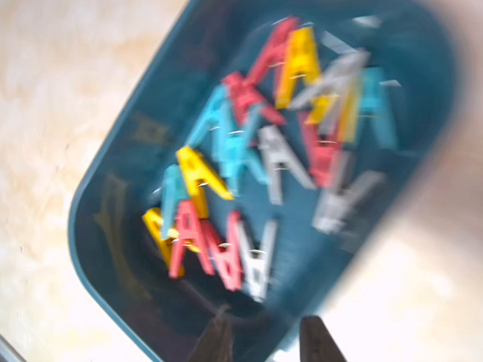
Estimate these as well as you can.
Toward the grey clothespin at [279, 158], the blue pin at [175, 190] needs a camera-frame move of 8.5 centimetres to the right, 2.4 centimetres up and 1.2 centimetres back.
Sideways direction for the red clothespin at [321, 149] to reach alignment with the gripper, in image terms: left.
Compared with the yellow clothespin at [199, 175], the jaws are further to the right in the image.
